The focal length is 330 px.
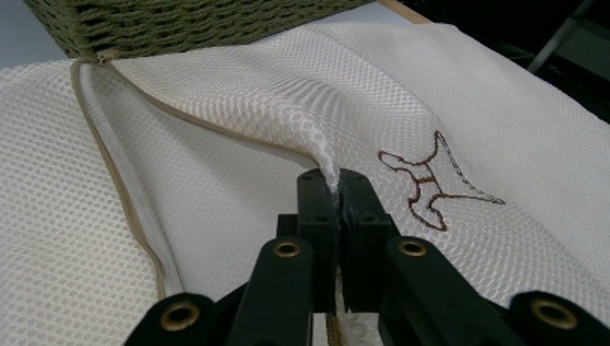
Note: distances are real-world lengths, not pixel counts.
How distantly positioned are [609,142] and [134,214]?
0.394m

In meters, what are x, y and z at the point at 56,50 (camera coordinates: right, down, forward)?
(-0.201, -0.099, 0.260)

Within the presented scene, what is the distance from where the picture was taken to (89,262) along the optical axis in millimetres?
139

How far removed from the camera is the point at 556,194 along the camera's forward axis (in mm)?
261

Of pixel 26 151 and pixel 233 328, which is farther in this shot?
pixel 26 151

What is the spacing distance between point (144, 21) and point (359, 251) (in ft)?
0.800

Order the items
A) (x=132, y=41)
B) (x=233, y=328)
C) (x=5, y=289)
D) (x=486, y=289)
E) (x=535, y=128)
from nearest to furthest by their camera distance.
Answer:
(x=233, y=328)
(x=5, y=289)
(x=486, y=289)
(x=132, y=41)
(x=535, y=128)

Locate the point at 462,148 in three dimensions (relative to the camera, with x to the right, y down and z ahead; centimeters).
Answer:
(13.3, -2.1, 27.7)

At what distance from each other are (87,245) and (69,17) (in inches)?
6.18

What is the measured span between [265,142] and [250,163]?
0.067 feet

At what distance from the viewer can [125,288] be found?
13.6cm

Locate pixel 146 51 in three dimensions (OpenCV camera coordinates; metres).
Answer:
(-0.125, -0.095, 0.254)

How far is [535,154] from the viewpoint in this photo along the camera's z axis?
0.285m

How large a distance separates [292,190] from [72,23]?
0.596ft

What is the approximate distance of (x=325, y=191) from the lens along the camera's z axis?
9.6 centimetres

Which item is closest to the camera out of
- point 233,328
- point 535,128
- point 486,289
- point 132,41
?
point 233,328

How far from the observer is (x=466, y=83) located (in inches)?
13.01

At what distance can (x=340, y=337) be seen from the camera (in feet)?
0.304

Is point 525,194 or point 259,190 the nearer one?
point 259,190

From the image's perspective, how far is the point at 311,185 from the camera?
0.100 metres

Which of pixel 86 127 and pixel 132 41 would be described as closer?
pixel 86 127

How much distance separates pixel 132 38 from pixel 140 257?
0.577 feet

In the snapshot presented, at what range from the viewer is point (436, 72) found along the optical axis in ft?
1.089
